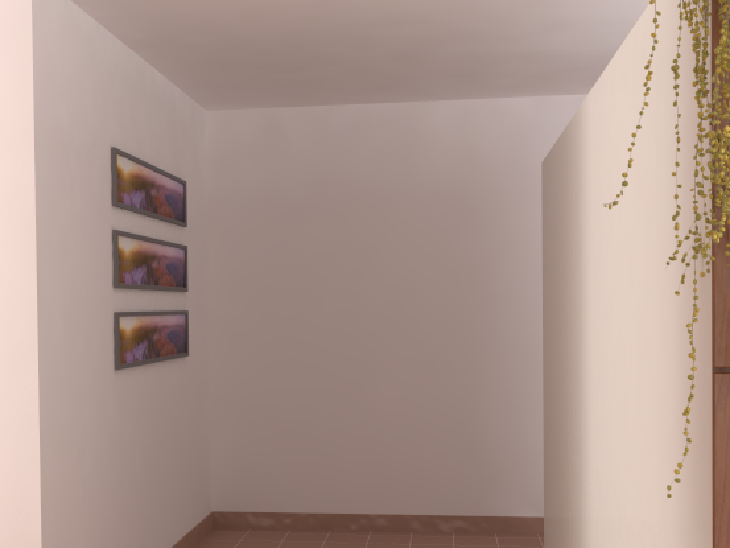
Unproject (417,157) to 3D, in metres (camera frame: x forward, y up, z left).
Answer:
(6.90, 0.67, -0.30)

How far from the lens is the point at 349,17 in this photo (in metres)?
4.87

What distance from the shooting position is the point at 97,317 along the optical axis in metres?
4.66

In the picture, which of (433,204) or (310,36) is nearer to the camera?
(310,36)

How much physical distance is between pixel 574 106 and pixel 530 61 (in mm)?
1046

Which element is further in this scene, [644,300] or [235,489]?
[235,489]

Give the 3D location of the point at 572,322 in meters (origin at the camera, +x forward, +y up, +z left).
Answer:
(4.45, -0.18, -0.76)

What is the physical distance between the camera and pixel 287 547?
6358mm

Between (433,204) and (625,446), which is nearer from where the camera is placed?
(625,446)

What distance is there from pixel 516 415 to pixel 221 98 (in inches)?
97.2

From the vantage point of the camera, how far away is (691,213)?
7.61 ft

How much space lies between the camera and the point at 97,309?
467 centimetres

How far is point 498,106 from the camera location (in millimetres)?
6871

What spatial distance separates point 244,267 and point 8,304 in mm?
3025

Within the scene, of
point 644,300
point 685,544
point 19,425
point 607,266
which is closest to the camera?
point 685,544

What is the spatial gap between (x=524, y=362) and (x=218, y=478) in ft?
6.31

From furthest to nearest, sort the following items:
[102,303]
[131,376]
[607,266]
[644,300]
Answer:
[131,376]
[102,303]
[607,266]
[644,300]

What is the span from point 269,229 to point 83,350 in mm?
2584

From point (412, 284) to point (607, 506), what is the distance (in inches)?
137

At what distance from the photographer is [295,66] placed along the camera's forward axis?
5.80 m

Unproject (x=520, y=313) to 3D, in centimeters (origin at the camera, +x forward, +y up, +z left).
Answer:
(683, -23, -88)

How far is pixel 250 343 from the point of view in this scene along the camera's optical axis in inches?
273

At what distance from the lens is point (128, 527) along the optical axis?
199 inches
